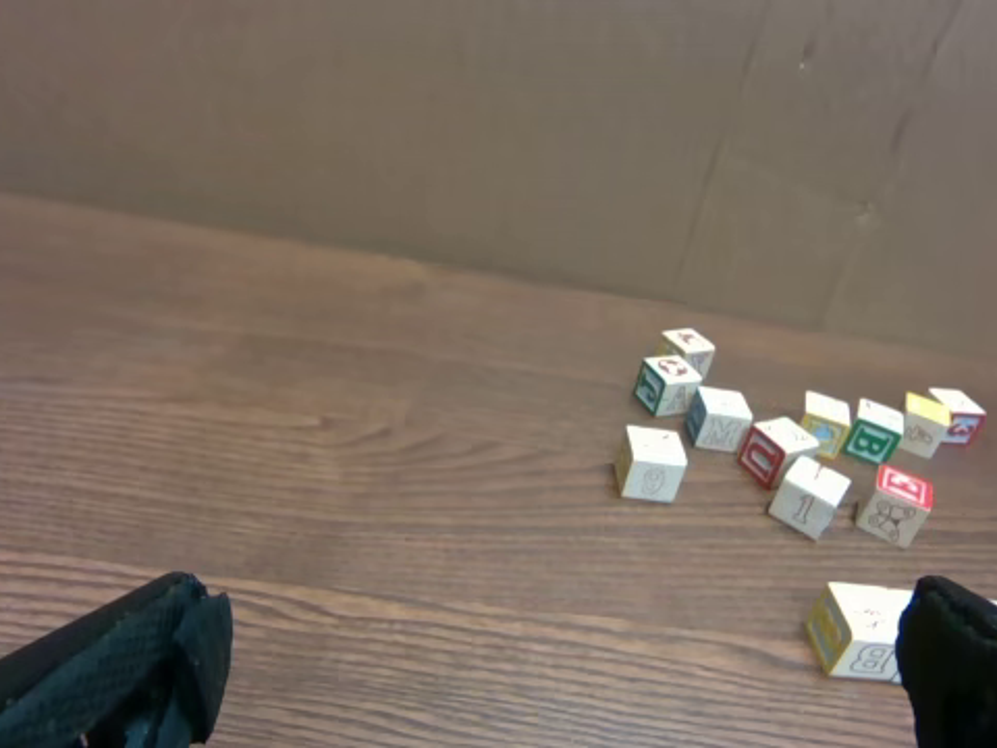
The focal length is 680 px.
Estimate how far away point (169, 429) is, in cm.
35.5
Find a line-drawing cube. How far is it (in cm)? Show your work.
Pixel: (719, 412)
Edges: (689, 415), (748, 425)
Span in pixels = sqrt((748 - 689)**2 + (425 - 415)**2) = 60 px
Physical span ~ 3.7 cm
Depth = focal length * physical span / span in pixels = 680 * 3.7 / 60 = 41.9 cm
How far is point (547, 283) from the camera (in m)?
0.620
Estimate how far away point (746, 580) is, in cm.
33.7
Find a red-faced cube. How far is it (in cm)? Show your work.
Pixel: (775, 443)
Edges: (751, 472), (796, 426)
Span in pixels = sqrt((796 - 751)**2 + (472 - 426)**2) = 64 px
Physical span ~ 3.9 cm
Depth = focal length * physical span / span in pixels = 680 * 3.9 / 64 = 41.4 cm
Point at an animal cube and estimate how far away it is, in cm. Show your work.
Pixel: (813, 489)
Edges: (793, 526), (824, 467)
Span in pixels = sqrt((824 - 793)**2 + (526 - 467)**2) = 67 px
Physical span ~ 3.7 cm
Depth = focal length * physical span / span in pixels = 680 * 3.7 / 67 = 37.6 cm
